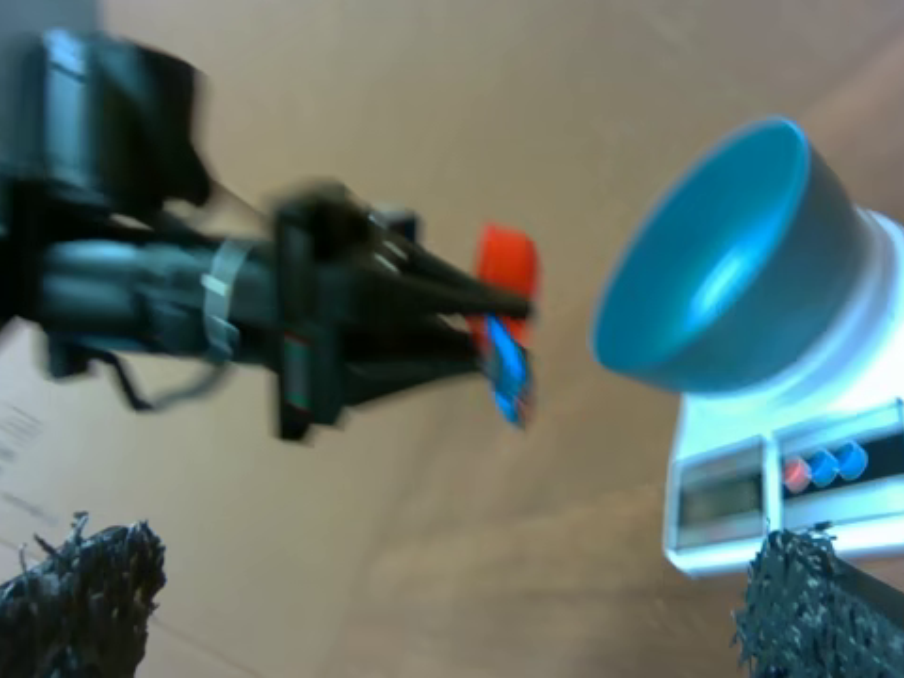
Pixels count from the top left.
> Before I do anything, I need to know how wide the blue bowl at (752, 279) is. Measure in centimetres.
Approx. 14.0 cm.
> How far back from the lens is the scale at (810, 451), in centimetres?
Approx. 28.9 cm.
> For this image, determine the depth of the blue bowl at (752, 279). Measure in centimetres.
Approx. 27.9 cm.
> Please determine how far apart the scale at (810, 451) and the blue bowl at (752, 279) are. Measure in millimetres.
Approx. 88 mm.
